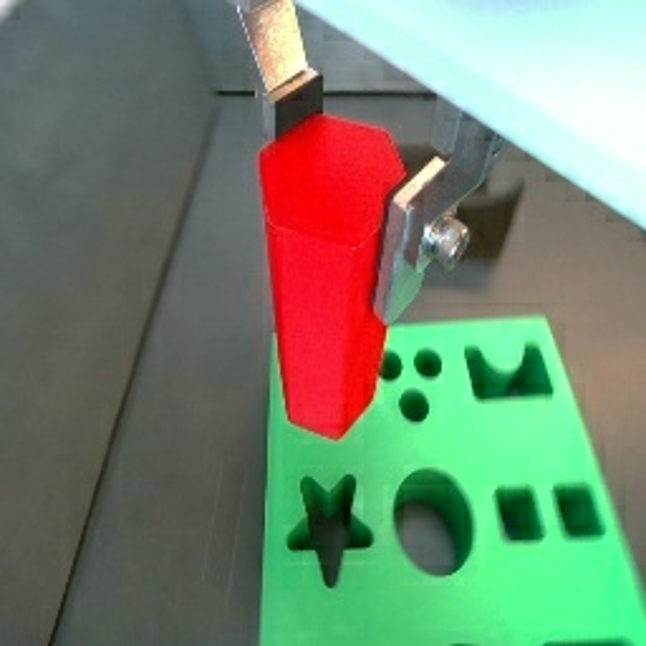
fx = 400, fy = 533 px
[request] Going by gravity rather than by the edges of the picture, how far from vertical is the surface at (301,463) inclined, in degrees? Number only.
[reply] 89
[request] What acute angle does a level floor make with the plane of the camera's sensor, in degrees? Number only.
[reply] 37
